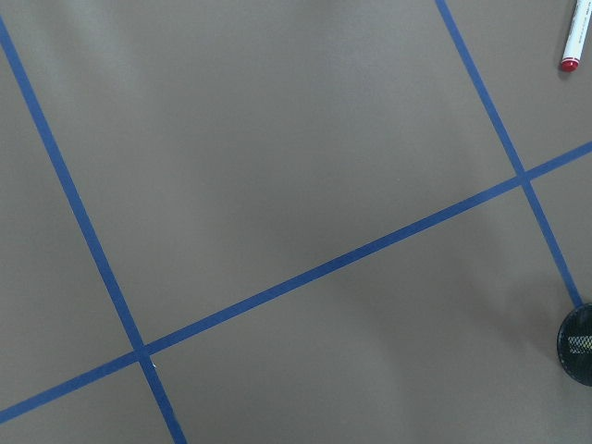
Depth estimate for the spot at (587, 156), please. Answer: 43.6 cm.
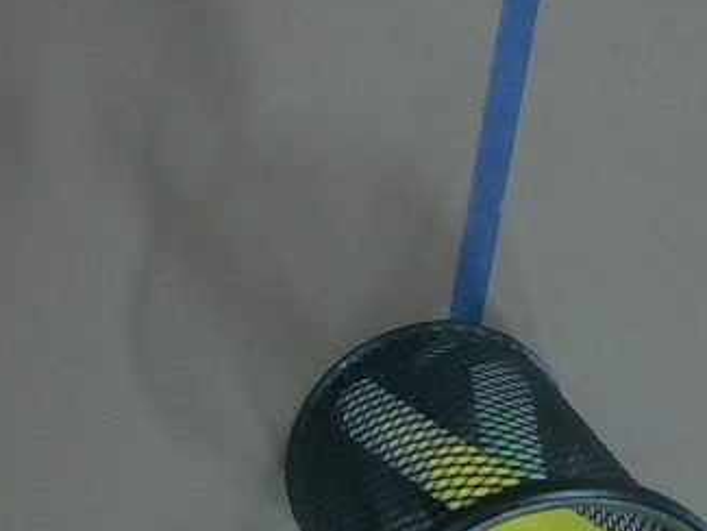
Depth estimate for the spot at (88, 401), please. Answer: 27.2 cm.
